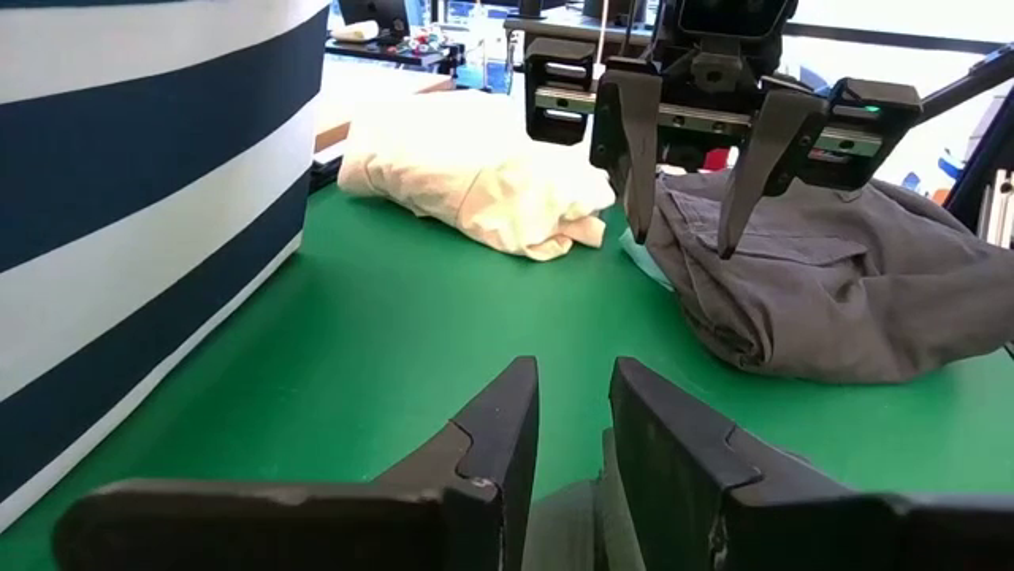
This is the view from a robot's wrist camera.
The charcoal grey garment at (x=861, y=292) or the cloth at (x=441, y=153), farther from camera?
The cloth sits farther back.
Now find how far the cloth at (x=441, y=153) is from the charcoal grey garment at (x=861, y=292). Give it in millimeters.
404 mm
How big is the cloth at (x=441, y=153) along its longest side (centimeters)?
It comes to about 29.8 cm.
